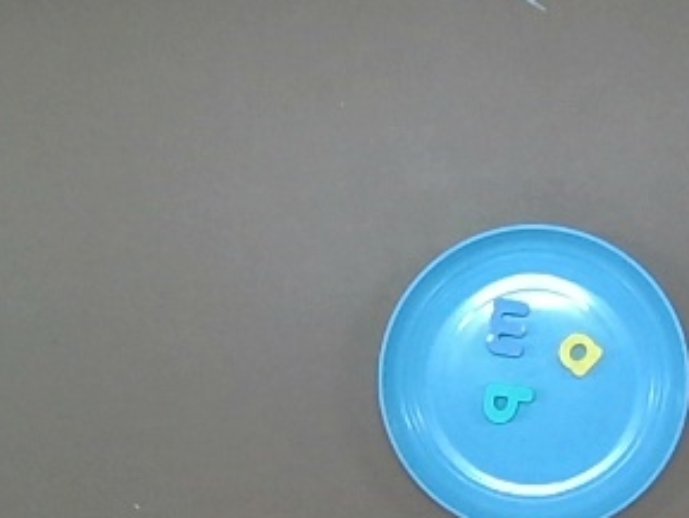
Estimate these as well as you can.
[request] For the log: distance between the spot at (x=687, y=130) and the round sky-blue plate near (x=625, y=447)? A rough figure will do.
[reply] Approx. 21 centimeters.
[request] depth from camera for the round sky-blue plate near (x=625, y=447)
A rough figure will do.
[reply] Approx. 57 centimeters.
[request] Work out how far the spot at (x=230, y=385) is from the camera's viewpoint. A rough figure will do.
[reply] Approx. 63 centimeters.
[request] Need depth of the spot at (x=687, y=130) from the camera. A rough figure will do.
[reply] Approx. 60 centimeters.
